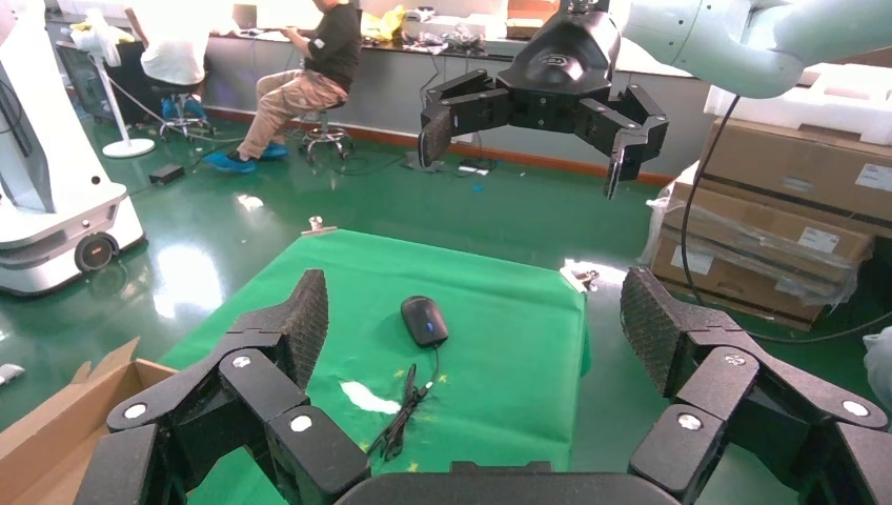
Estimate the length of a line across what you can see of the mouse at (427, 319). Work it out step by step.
Actual span ≈ 5.9 cm
Edge pixels: (408, 329), (441, 313)
Span in pixels = √((441 − 408)² + (329 − 313)²) = 37 px
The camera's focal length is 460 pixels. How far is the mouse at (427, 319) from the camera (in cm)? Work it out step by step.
Depth = focal length × actual span ÷ span in pixels = 460 × 5.9 ÷ 37 = 73.4 cm
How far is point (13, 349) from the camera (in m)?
1.649
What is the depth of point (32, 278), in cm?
185.3
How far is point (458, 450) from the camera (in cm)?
55.9
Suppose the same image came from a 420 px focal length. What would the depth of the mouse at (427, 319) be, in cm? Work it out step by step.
Depth = focal length × actual span ÷ span in pixels = 420 × 5.9 ÷ 37 = 67.0 cm
